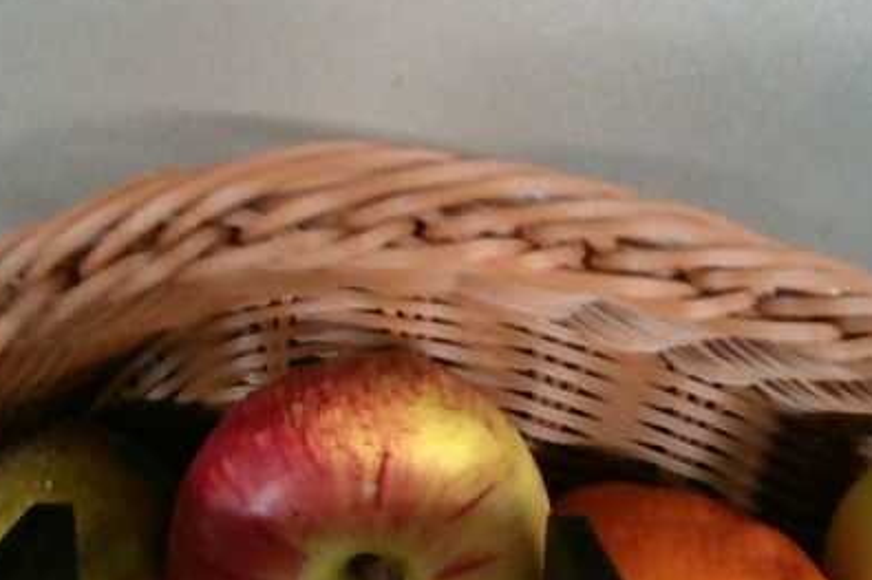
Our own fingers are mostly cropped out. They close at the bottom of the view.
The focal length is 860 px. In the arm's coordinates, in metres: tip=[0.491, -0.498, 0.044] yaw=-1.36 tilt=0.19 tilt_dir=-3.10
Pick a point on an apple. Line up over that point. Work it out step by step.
Apple: pixel (356, 556)
Spot straight below the gripper: (308, 566)
Gap right in the picture ≈ 0.011 m
Gap up in the picture ≈ 0.012 m
Picture right, in the arm's axes = (cos(yaw), sin(yaw)) = (cos(-1.36), sin(-1.36)) = (0.209, -0.978)
Picture up, in the arm's axes = (-sin(yaw), cos(yaw)) = (0.978, 0.209)
Move = gap right × picture right + gap up × picture up = 0.011 × (0.209, -0.978) + 0.012 × (0.978, 0.209) = (0.014, -0.008) m
Target = tip + move = (0.491, -0.498) + (0.014, -0.008) = (0.505, -0.506) m
Length of the move = √(0.014² + (-0.008)²) = 0.016 m
Lined up before moving (within 0.02 m)? 0.016 < 0.02, so yes
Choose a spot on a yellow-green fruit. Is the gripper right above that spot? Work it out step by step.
Yellow-green fruit: pixel (115, 561)
Spot straight below the gripper: (308, 566)
Gap right in the picture ≈ -0.034 m
Gap up in the picture ≈ 0.006 m
Picture right, in the arm's axes = (cos(yaw), sin(yaw)) = (cos(-1.36), sin(-1.36)) = (0.209, -0.978)
Picture up, in the arm's axes = (-sin(yaw), cos(yaw)) = (0.978, 0.209)
Move = gap right × picture right + gap up × picture up = -0.034 × (0.209, -0.978) + 0.006 × (0.978, 0.209) = (-0.001, 0.035) m
Target = tip + move = (0.491, -0.498) + (-0.001, 0.035) = (0.490, -0.463) m
Length of the move = √((-0.001)² + 0.035²) = 0.035 m
Lined up (within 0.02 m)? 0.035 ≥ 0.02, so no
